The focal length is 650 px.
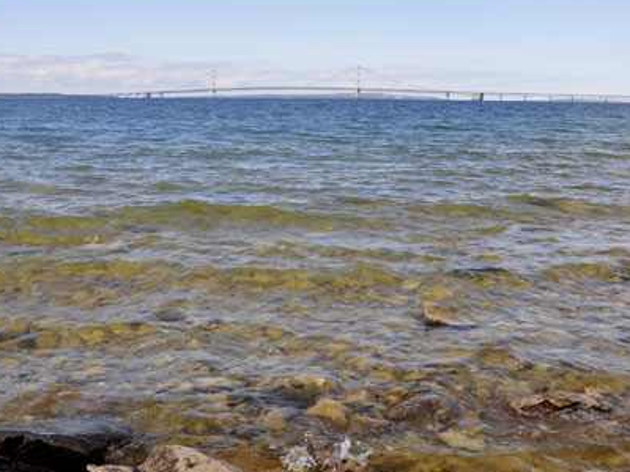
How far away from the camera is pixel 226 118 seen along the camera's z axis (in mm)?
58559

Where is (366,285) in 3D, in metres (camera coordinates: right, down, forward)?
(0.61, 0.59, 7.77)

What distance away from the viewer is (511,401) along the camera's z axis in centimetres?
478

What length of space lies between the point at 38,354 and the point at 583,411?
4.38 metres

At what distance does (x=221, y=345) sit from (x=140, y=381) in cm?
95

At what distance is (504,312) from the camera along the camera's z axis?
6820 mm

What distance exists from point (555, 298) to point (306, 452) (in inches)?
168

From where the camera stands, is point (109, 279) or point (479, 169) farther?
point (479, 169)

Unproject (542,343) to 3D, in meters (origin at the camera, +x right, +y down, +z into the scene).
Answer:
(2.05, 0.97, 5.92)

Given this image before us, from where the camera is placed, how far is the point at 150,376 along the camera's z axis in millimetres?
5217

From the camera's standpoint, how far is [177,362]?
5.50m

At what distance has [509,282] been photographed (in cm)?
790

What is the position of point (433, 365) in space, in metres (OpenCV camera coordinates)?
(0.98, 1.07, 5.44)

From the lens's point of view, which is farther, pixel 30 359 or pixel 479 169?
pixel 479 169

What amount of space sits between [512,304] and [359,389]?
2.78 metres

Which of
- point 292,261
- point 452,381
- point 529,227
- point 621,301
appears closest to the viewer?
point 452,381

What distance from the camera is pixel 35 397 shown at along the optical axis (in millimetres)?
4800

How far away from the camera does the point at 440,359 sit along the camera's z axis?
18.3 feet

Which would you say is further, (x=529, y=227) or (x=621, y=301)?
(x=529, y=227)

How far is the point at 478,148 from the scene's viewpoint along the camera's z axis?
92.7ft

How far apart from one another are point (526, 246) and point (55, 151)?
19.7 meters

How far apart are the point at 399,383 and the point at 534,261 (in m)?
4.44

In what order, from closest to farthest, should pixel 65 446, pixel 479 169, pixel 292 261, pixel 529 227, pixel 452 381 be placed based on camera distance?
pixel 65 446
pixel 452 381
pixel 292 261
pixel 529 227
pixel 479 169
